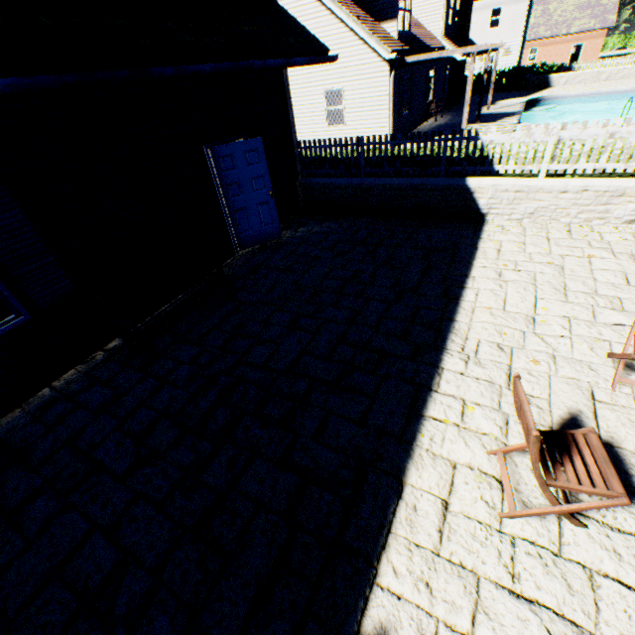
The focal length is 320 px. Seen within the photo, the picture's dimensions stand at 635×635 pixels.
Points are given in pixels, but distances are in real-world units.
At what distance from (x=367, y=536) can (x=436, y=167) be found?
411 inches

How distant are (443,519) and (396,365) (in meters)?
1.77

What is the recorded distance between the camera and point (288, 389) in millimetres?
3975

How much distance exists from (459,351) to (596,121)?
8163 mm

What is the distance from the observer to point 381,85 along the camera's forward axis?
530 inches

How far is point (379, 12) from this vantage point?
13344 millimetres

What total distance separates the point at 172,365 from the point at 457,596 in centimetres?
410

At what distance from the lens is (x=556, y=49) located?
42.7 meters

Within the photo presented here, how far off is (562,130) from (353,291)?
25.0ft

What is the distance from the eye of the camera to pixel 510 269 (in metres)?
5.48

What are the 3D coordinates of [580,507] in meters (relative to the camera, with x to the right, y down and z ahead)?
(1.88, 1.36, 2.27)

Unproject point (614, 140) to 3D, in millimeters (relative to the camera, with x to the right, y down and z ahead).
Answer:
(10471, -6241, 11188)

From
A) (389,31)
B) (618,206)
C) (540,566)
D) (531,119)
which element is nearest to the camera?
(540,566)

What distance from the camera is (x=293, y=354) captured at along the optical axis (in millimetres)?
4465

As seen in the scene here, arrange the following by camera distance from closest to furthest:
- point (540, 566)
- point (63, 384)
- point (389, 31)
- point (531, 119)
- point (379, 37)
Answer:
point (540, 566)
point (63, 384)
point (379, 37)
point (389, 31)
point (531, 119)

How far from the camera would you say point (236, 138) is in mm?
6711

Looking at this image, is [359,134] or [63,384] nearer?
[63,384]

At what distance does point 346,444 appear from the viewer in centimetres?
328

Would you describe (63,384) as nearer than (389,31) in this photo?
Yes

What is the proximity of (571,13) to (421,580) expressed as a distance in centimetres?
6623

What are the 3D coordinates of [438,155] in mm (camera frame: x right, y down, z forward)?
(3729, -5018, 9820)

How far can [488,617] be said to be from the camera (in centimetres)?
215

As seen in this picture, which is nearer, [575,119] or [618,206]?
[618,206]
